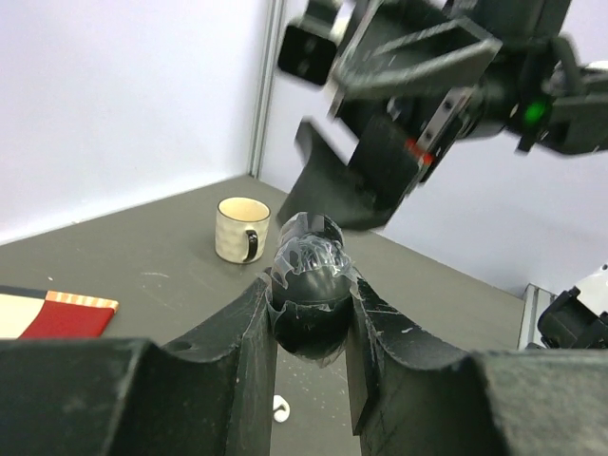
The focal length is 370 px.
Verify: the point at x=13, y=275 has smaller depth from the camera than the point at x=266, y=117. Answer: Yep.
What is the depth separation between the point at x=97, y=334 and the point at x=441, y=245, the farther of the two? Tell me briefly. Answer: by 401 mm
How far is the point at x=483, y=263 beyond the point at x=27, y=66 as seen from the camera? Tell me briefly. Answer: It's 279 mm deeper.
